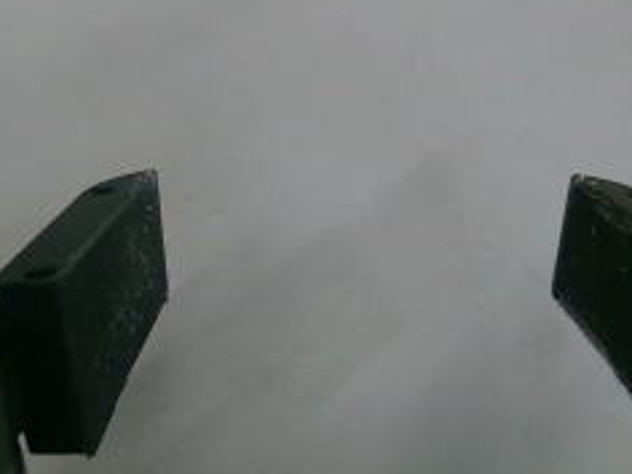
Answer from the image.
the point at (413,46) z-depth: 0.15 metres
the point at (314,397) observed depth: 0.12 metres
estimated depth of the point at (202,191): 0.13 metres
